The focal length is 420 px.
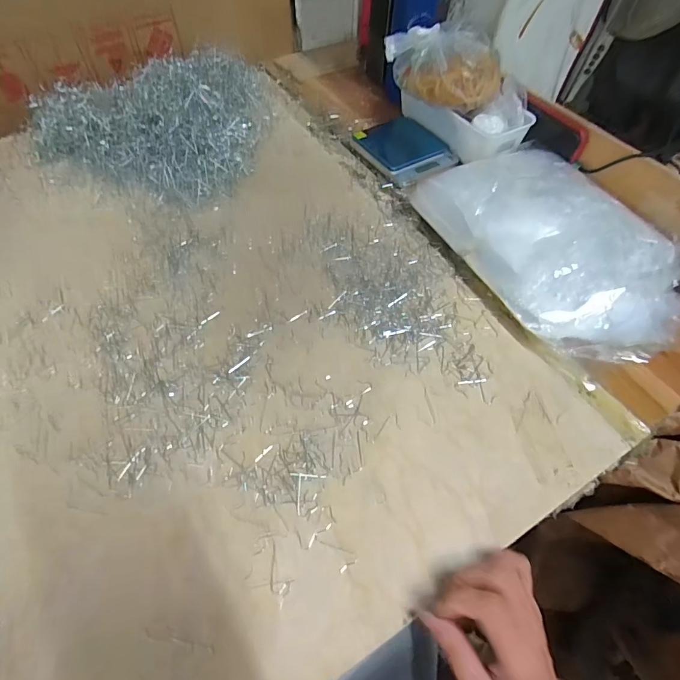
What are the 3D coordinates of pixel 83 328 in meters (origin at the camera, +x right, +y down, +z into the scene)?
(-0.259, -0.012, 0.424)

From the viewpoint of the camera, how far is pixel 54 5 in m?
0.544

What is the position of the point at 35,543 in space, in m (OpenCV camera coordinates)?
(-0.225, 0.151, 0.312)

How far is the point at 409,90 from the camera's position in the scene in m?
0.566

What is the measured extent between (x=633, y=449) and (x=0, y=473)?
1.769 ft

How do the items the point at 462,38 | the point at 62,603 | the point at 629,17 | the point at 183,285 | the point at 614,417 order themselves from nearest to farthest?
the point at 62,603 → the point at 614,417 → the point at 183,285 → the point at 462,38 → the point at 629,17

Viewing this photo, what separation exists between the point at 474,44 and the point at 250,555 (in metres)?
0.606

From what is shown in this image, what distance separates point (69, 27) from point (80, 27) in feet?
0.040

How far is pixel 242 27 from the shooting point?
2.262ft

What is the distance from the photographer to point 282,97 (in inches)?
26.71

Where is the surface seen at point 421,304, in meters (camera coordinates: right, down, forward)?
(0.088, -0.038, 0.453)

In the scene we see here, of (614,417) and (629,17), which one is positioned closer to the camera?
(614,417)

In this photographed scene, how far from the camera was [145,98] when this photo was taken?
1.786ft

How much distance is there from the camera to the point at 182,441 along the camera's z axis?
0.361 meters

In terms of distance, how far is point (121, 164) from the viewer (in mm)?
545

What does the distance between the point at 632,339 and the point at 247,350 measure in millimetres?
386

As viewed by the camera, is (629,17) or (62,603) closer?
(62,603)

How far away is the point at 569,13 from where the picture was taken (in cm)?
60.9

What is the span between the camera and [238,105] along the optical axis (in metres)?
0.602

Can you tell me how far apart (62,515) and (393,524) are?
10.05 inches

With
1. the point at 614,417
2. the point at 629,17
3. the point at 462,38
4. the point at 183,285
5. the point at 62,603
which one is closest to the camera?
the point at 62,603

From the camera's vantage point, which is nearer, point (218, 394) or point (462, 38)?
point (218, 394)

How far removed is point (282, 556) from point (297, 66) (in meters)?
0.761
